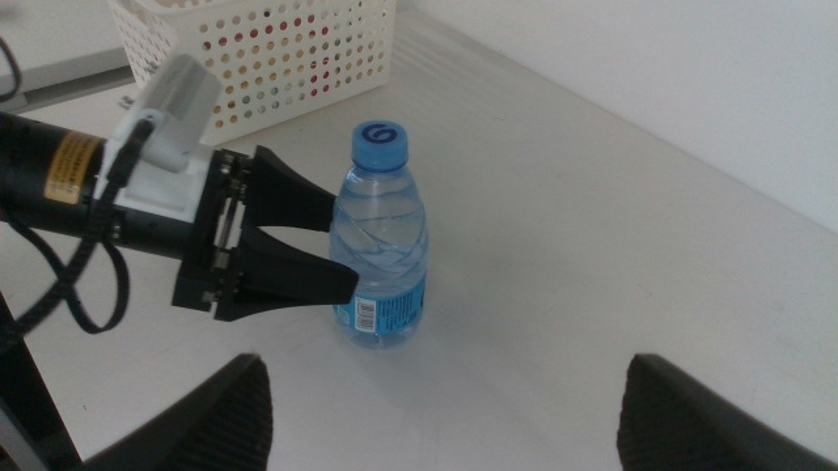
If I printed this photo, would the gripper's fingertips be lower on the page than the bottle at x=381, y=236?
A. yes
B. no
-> A. yes
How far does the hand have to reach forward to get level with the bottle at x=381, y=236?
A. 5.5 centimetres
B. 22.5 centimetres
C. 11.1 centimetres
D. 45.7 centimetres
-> B. 22.5 centimetres
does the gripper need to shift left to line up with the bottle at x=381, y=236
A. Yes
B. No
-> A. Yes
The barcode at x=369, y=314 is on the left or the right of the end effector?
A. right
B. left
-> B. left
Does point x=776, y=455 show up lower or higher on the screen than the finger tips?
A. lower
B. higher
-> A. lower
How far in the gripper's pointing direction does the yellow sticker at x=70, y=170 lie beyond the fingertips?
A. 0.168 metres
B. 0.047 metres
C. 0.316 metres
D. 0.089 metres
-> A. 0.168 metres
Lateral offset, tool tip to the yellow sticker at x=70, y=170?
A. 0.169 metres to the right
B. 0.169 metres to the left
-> B. 0.169 metres to the left
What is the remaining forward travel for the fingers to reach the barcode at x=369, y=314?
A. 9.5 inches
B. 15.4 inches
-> A. 9.5 inches
